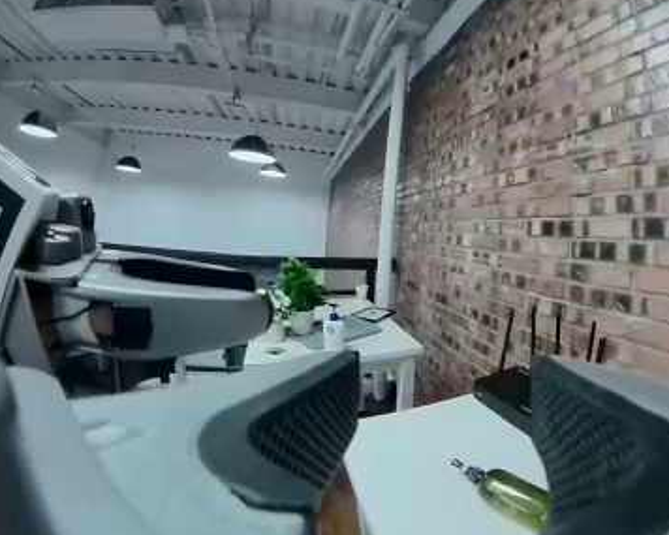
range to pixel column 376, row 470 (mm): 471
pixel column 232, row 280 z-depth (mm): 221
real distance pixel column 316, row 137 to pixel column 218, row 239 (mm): 2453
